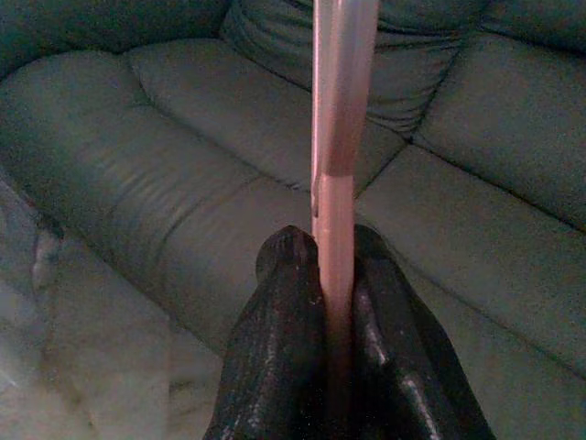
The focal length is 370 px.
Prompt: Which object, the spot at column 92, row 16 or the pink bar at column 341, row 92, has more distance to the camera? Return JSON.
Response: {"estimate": "spot at column 92, row 16"}

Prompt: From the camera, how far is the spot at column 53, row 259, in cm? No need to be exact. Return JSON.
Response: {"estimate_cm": 84}

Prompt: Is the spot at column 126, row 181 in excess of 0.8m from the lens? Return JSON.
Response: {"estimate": false}

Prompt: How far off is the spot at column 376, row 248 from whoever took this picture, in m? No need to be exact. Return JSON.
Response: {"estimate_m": 0.08}

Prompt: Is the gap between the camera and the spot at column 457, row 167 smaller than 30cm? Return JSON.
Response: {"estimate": false}

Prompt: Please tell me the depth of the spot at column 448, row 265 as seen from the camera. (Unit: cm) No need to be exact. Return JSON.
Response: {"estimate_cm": 49}

